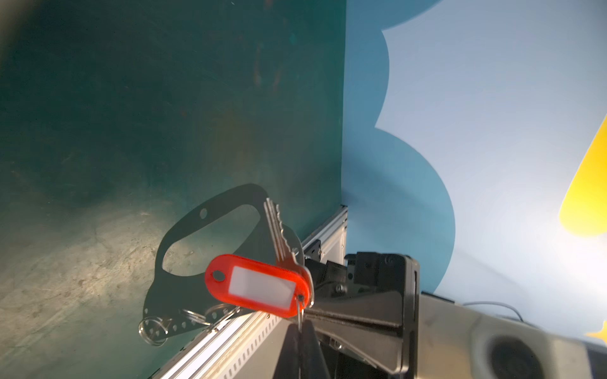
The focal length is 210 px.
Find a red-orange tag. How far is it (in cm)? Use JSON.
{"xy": [247, 283], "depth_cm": 11.0}
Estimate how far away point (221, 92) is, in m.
0.279
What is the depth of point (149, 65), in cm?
21.0
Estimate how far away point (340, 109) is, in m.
0.578
